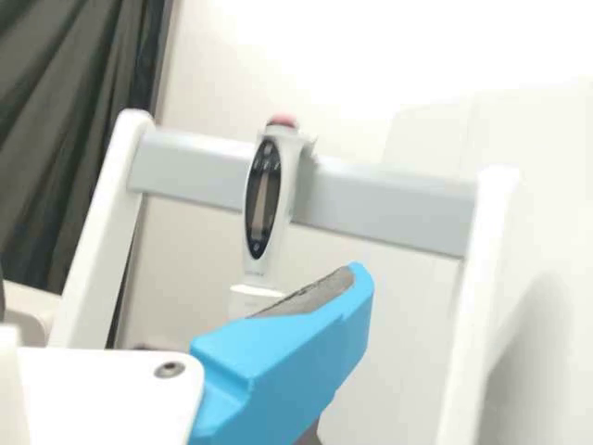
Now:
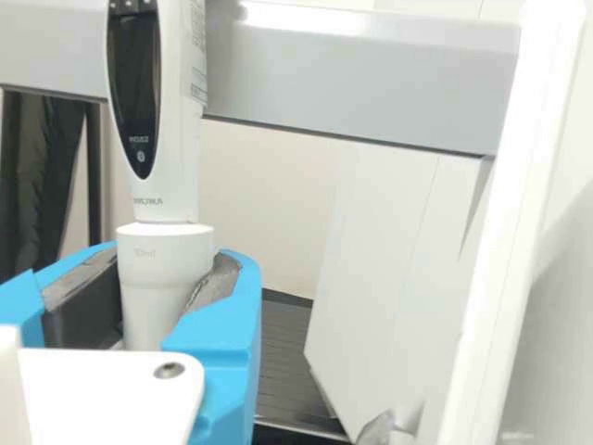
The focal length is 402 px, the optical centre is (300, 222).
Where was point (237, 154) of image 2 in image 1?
hidden
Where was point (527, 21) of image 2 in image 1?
[482, 185]
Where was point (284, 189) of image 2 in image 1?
[298, 278]
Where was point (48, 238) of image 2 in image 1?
hidden
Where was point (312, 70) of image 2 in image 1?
[358, 201]
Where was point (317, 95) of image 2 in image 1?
[360, 215]
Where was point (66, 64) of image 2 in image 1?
[205, 185]
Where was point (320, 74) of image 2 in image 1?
[362, 203]
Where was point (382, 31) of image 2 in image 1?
[399, 183]
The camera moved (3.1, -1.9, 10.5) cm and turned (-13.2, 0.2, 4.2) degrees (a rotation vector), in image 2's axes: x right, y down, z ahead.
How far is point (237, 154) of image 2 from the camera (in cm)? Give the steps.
In image 1: hidden, so can't triangulate
Depth by eye ~ 97.0 cm
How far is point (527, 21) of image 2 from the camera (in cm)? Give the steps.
In image 1: (482, 185)
Lens distortion: small
With the camera's turn undone = (482, 185) rotated by (13.2, -0.2, -4.2) degrees = (483, 74)
Parallax in y = 74 - 21 = 53 px
Pixels from centre = 74 - 222 = -148 px
Depth = (focal length * move down - pixels from centre * move ahead) / parallax = (402 * (-1.9) - (-148) * 10.5) / 53 = (-763.8 - (-1554)) / 53 = 790.2 / 53 = 14.9 cm
